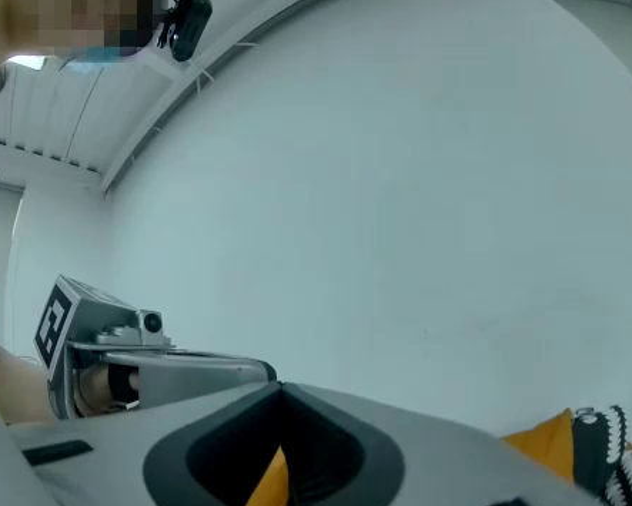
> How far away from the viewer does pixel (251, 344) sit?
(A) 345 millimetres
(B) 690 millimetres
B
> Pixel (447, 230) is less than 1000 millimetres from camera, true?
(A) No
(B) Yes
B
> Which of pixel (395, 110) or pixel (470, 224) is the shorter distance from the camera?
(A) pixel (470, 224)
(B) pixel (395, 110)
A
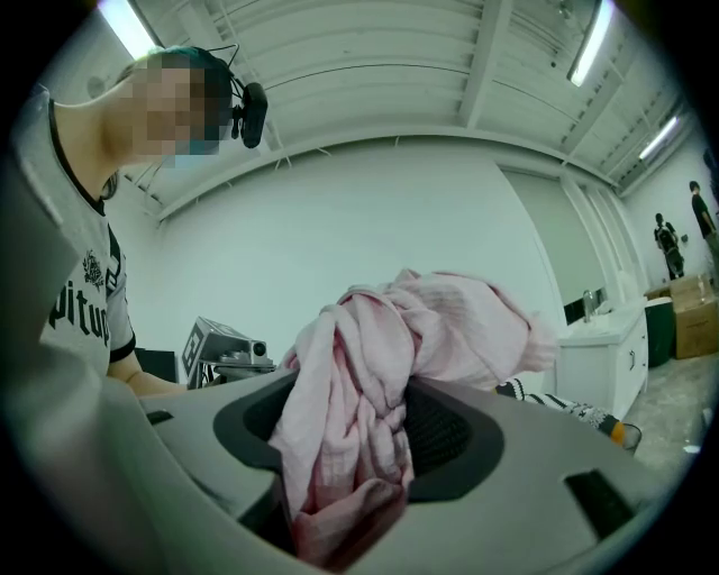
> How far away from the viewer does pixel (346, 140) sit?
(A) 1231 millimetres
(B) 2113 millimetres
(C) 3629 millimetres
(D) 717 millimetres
A
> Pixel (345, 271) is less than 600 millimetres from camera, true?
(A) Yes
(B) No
B
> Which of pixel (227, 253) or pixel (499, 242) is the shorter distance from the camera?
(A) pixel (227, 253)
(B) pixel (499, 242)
B
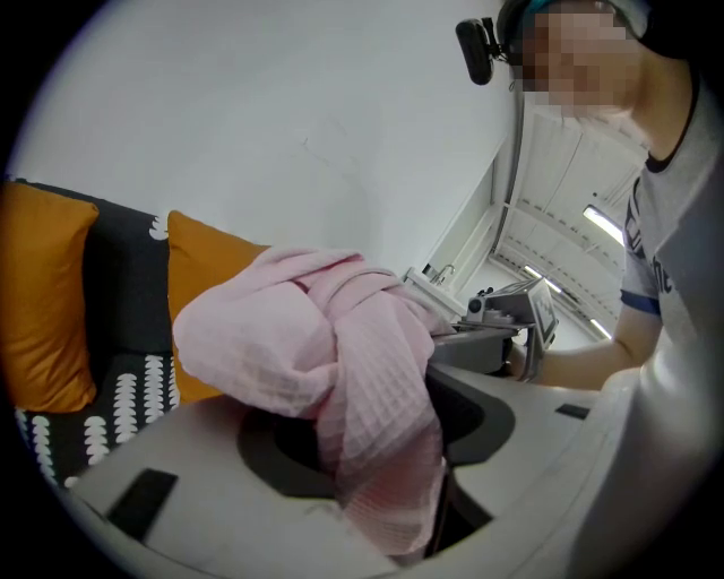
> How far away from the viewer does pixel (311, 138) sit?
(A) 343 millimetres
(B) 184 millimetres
A
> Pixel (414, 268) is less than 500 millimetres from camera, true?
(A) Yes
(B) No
B
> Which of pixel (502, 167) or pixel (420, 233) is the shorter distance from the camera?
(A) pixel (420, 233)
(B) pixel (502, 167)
A
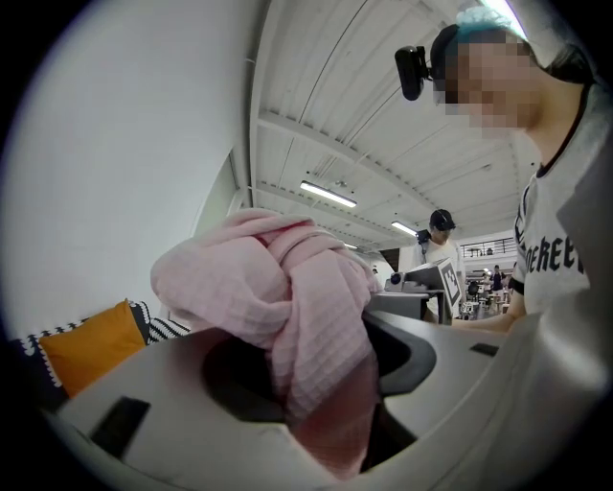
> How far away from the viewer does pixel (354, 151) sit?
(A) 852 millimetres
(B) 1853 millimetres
B
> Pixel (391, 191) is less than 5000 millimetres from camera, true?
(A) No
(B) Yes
B
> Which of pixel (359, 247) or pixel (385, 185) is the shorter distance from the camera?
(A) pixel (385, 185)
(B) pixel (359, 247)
A
